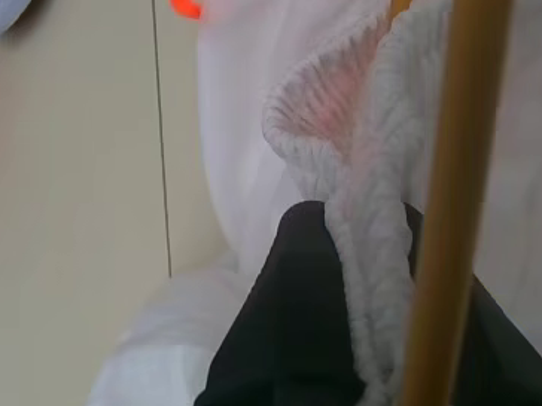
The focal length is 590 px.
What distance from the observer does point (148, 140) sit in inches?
11.17

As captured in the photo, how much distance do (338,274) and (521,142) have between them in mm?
114

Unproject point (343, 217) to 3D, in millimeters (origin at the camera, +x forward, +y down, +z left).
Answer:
(71, 2, -9)

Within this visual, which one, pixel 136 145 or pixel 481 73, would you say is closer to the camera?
pixel 481 73

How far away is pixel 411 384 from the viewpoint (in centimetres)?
6.1

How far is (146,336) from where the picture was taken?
19.4 centimetres

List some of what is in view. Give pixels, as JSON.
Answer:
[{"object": "wire hanger", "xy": [462, 118]}]

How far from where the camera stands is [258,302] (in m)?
0.07

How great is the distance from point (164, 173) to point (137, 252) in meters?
0.04

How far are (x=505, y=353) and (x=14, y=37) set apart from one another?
390 mm

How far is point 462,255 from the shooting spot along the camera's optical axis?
5.7cm

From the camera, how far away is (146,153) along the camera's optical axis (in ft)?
0.92

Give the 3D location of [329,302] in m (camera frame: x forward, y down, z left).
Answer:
(0.064, 0.011, -0.006)

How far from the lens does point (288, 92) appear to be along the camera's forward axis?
96mm

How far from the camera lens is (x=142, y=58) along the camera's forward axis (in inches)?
11.71

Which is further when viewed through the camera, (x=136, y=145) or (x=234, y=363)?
(x=136, y=145)
